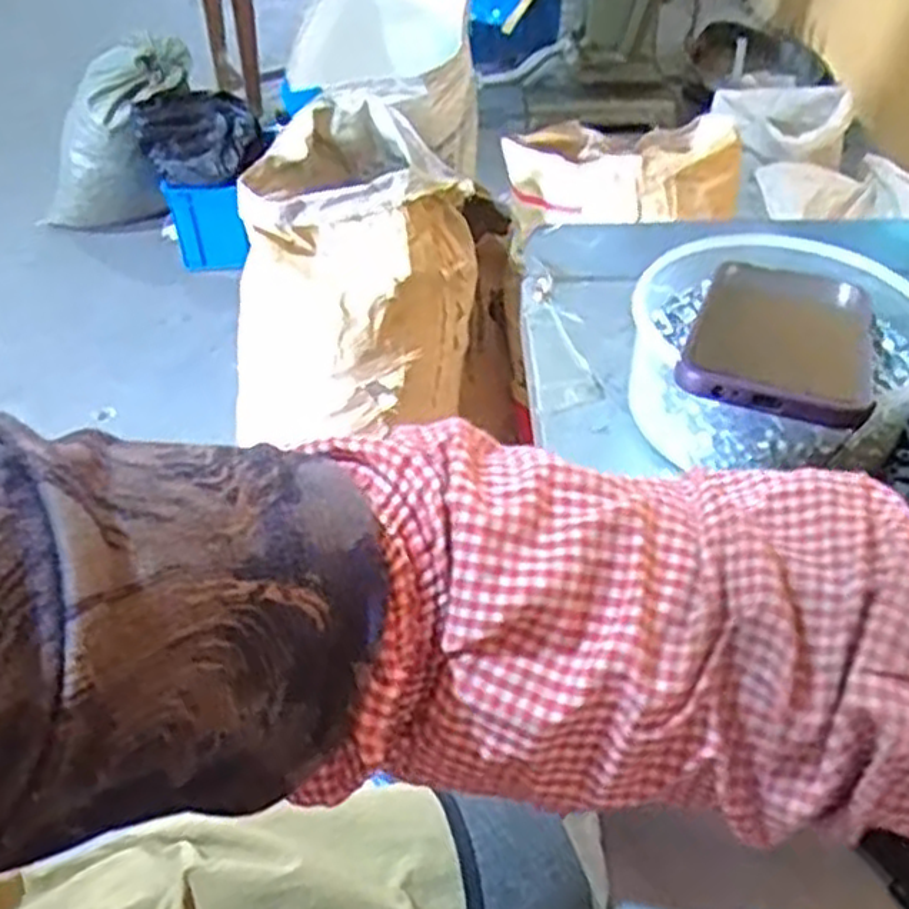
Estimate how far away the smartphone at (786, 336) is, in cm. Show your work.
Edge pixels: (679, 357), (875, 404)
Actual span parallel to the image plane ≈ 9.8 cm
Span in the image = √((875 - 679)² + (404 - 357)²) = 202 px
Focal length ≈ 920 px
Distance = focal length × actual span / span in the image = 920 × 9.8 / 202 = 44.6 cm
